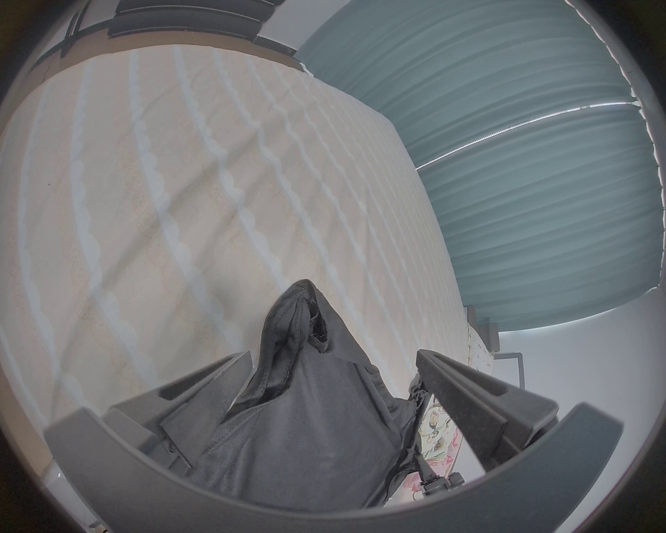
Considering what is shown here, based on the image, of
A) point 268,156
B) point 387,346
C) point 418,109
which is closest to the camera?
point 268,156

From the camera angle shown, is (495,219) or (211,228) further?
(495,219)

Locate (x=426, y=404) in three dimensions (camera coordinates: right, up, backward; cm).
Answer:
(22.9, -33.7, -34.1)

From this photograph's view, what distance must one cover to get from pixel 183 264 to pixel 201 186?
0.269 feet

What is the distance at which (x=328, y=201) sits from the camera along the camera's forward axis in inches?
11.07

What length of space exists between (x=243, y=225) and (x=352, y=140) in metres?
0.40

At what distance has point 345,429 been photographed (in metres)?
0.20

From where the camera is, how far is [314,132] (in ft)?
0.99

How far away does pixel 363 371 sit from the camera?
0.823 feet

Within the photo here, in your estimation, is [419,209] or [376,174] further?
[419,209]

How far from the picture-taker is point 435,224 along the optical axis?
91.4 centimetres

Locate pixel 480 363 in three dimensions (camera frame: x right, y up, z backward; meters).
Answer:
(1.050, -0.684, -0.950)

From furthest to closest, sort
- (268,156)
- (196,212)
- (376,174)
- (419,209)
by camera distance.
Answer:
(419,209) > (376,174) > (268,156) > (196,212)

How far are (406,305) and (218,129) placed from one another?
1.574 ft

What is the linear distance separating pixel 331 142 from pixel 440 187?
119.9 centimetres

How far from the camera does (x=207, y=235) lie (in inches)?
5.81

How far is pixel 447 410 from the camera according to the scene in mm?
56

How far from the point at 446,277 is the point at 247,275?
3.153 feet

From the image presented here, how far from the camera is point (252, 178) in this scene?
0.19 meters

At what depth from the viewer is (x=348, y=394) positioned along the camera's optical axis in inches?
8.71

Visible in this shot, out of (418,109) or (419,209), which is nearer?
(419,209)

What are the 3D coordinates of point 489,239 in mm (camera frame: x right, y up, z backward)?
(1212, 206, -1105)

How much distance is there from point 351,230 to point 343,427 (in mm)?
310
